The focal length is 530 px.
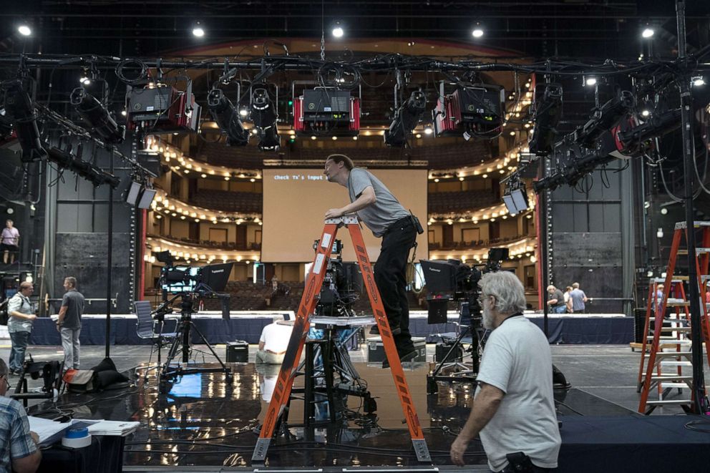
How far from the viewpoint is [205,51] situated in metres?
17.3

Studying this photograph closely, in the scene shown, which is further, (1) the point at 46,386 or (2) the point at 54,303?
(2) the point at 54,303

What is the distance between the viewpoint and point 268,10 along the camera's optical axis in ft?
45.9

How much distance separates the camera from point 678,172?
19.2 metres

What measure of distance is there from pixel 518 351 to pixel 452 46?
15751 millimetres

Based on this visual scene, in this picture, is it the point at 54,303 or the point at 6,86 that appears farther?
the point at 54,303

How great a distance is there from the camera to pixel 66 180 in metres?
19.2

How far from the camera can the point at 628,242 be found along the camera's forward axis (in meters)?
18.8

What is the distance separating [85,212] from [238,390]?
16206 millimetres

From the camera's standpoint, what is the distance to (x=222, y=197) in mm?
37969

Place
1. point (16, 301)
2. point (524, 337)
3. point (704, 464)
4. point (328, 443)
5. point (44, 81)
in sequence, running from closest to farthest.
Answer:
point (524, 337), point (704, 464), point (328, 443), point (16, 301), point (44, 81)

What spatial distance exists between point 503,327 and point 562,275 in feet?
57.6

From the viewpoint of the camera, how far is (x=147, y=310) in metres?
10.2

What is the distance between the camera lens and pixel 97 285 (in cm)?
1873

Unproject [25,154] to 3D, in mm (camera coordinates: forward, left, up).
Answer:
(7531, 4721, 1179)

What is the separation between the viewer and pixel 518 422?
7.64ft

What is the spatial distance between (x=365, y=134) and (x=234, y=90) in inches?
677

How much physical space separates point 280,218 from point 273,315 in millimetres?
9911

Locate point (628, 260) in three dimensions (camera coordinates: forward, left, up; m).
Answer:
(18.70, -9.71, -0.84)

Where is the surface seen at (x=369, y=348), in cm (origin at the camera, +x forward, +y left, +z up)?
(947, -26, -201)

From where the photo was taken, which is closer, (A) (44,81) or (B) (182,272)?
(B) (182,272)

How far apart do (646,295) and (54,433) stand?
62.1 ft

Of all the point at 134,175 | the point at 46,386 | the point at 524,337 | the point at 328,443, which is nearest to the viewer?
the point at 524,337
